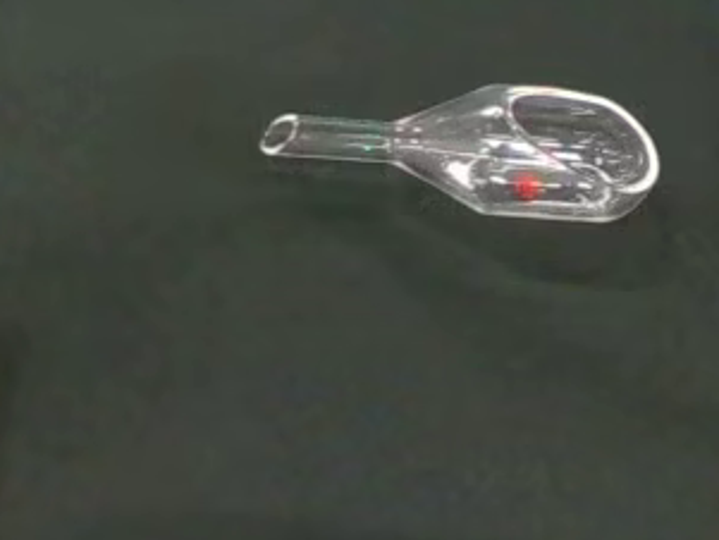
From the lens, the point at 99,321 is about 36.8 centimeters away.
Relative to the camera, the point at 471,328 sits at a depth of 38.1 centimeters.
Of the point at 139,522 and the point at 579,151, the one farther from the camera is the point at 579,151.
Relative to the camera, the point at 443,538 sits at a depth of 34.7 centimeters.
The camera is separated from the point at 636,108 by 43.2 centimeters.
